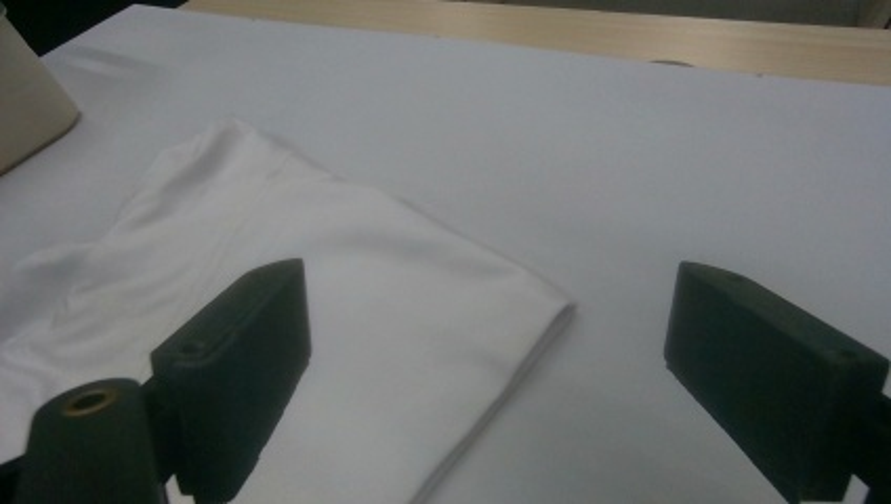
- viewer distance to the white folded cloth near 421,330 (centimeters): 17.9
